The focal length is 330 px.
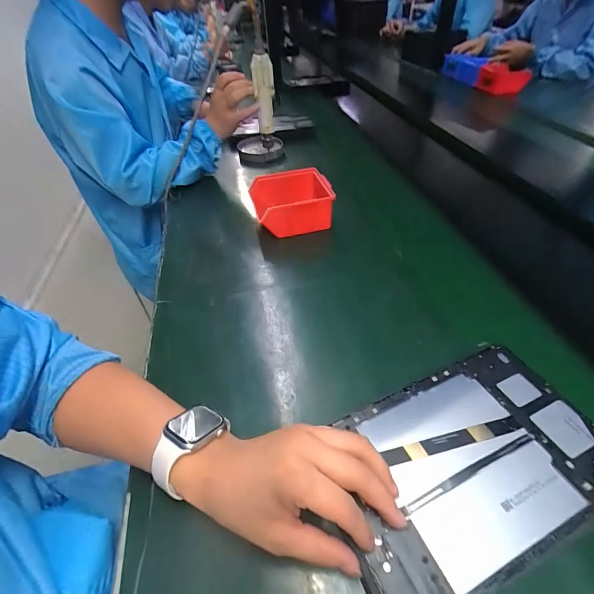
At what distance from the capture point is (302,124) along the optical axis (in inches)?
38.02

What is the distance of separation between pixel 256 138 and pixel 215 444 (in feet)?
2.531

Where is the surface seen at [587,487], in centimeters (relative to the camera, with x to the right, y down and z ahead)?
(23.2, 15.2, 26.6)

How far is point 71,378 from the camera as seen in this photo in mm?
309

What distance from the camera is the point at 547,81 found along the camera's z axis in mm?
1201

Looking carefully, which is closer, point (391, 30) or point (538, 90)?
point (538, 90)

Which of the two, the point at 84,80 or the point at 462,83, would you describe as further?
the point at 462,83

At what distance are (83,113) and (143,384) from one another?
0.542 meters

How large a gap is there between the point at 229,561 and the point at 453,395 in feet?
0.812

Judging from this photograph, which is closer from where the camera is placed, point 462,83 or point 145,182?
point 145,182

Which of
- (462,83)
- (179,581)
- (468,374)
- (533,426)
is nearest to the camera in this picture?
(179,581)

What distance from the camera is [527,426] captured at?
304 millimetres

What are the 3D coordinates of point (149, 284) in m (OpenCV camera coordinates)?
(-0.445, -0.037, 1.002)

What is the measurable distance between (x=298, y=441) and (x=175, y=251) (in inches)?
16.89

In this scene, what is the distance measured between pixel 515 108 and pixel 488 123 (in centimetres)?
9.7

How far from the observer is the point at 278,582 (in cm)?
25.6

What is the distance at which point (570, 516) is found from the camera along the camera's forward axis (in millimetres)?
254

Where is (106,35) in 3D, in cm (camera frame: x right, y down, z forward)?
(-35.9, -49.2, 62.7)

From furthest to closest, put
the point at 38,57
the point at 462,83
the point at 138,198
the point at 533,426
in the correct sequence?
the point at 462,83, the point at 138,198, the point at 38,57, the point at 533,426

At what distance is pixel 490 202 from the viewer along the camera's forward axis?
2.834ft

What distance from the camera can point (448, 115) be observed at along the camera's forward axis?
130.6cm

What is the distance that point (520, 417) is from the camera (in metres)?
0.310

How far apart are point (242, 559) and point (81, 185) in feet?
2.788
